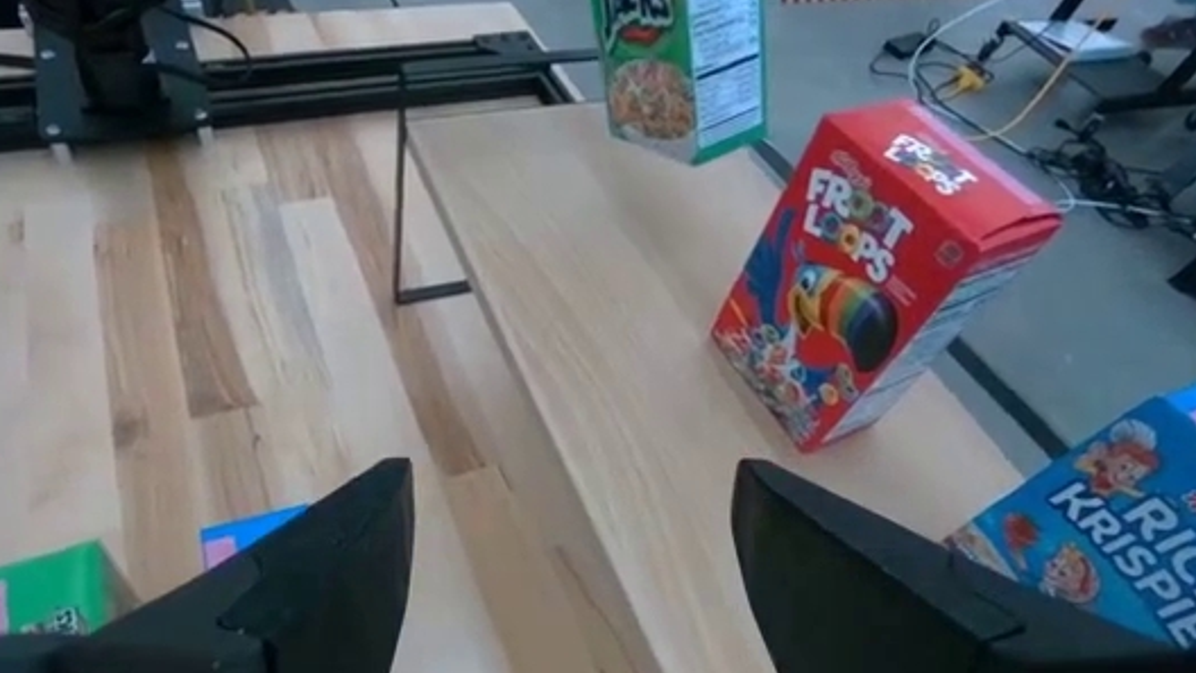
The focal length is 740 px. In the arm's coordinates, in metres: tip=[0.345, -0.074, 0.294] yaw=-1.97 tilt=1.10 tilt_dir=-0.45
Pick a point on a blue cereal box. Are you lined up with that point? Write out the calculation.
Blue cereal box: at (1106, 533)
Spot straight below the gripper: below the image
Error right in the image ≈ 0.167 m
Error up in the image ≈ 0.044 m
Image right, in the arm's axes = (cos(yaw), sin(yaw)) = (cos(-1.97), sin(-1.97)) = (-0.389, -0.921)
Image up, in the arm's axes = (-sin(yaw), cos(yaw)) = (0.921, -0.389)
Move = error right × image right + error up × image up = 0.167 × (-0.389, -0.921) + 0.044 × (0.921, -0.389) = (-0.024, -0.171) m
Goal = tip + move = (0.345, -0.074) + (-0.024, -0.171) = (0.321, -0.245) m
Length of the move = √((-0.024)² + (-0.171)²) = 0.173 m
Lined up (within 0.02 m)? 0.173 ≥ 0.02, so no
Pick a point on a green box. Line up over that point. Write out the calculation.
Green box: at (673, 1)
Spot straight below the gripper: below the image
Error right in the image ≈ 0.060 m
Error up in the image ≈ 0.263 m
Image right, in the arm's axes = (cos(yaw), sin(yaw)) = (cos(-1.97), sin(-1.97)) = (-0.389, -0.921)
Image up, in the arm's axes = (-sin(yaw), cos(yaw)) = (0.921, -0.389)
Move = error right × image right + error up × image up = 0.060 × (-0.389, -0.921) + 0.263 × (0.921, -0.389) = (0.219, -0.158) m
Goal = tip + move = (0.345, -0.074) + (0.219, -0.158) = (0.564, -0.232) m
Length of the move = √(0.219² + (-0.158)²) = 0.270 m
Lined up already (within 0.02 m)? 0.270 ≥ 0.02, so no
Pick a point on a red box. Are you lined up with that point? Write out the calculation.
Red box: at (904, 225)
Spot straight below the gripper: below the image
Error right in the image ≈ 0.122 m
Error up in the image ≈ 0.134 m
Image right, in the arm's axes = (cos(yaw), sin(yaw)) = (cos(-1.97), sin(-1.97)) = (-0.389, -0.921)
Image up, in the arm's axes = (-sin(yaw), cos(yaw)) = (0.921, -0.389)
Move = error right × image right + error up × image up = 0.122 × (-0.389, -0.921) + 0.134 × (0.921, -0.389) = (0.076, -0.164) m
Goal = tip + move = (0.345, -0.074) + (0.076, -0.164) = (0.421, -0.238) m
Length of the move = √(0.076² + (-0.164)²) = 0.181 m
Lined up (within 0.02 m)? 0.181 ≥ 0.02, so no
